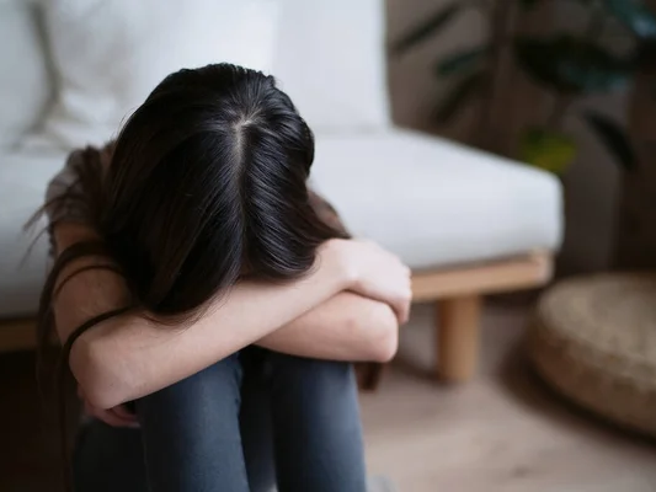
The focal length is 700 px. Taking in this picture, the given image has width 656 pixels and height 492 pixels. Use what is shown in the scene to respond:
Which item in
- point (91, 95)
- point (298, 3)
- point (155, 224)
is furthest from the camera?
point (298, 3)

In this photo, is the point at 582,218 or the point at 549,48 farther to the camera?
the point at 582,218

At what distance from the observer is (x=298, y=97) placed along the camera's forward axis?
4.14ft

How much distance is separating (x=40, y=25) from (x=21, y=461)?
668mm

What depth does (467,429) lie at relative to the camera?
1.10m

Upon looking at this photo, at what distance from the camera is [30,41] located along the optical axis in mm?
1115

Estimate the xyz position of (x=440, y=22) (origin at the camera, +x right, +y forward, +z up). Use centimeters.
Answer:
(24, 148, 47)

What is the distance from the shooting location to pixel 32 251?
2.68 feet

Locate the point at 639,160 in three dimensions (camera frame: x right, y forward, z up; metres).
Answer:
(0.71, 1.60, 0.20)

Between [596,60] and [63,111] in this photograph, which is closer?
[63,111]

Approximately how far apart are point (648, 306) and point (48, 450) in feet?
3.29

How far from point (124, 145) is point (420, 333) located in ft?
3.13

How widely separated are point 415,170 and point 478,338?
1.66 feet

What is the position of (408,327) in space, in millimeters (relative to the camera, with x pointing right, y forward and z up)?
(166, 1460, -170)

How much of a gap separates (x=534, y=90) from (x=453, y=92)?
37 cm

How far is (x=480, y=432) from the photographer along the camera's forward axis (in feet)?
3.60

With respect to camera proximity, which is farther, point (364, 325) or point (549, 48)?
point (549, 48)

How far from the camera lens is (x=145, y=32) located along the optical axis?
3.36 feet

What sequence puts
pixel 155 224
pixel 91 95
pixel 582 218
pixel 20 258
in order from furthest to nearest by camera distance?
pixel 582 218, pixel 91 95, pixel 20 258, pixel 155 224

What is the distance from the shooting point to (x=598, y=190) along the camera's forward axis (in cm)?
175

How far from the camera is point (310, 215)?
0.63m

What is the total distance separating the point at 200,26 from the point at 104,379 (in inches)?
24.9

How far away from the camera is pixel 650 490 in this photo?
0.97m
